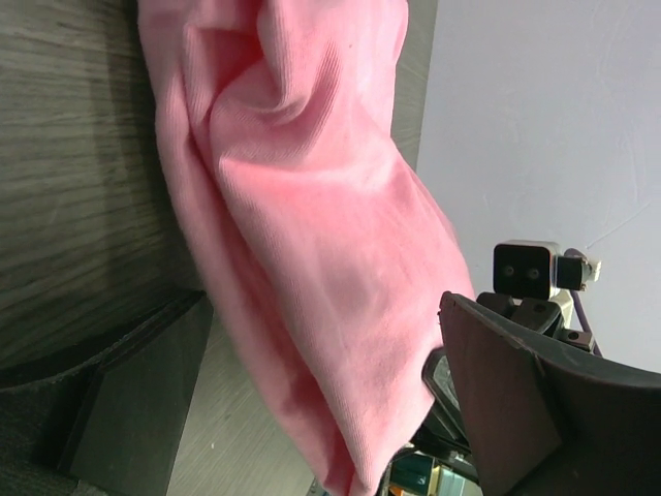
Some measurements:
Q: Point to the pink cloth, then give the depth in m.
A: (309, 238), 0.131 m
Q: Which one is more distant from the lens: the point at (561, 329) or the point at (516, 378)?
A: point at (561, 329)
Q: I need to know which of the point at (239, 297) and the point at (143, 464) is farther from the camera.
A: point at (239, 297)
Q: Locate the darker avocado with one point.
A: not in frame
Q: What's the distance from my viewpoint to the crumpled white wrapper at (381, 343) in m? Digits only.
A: no crumpled white wrapper in this image
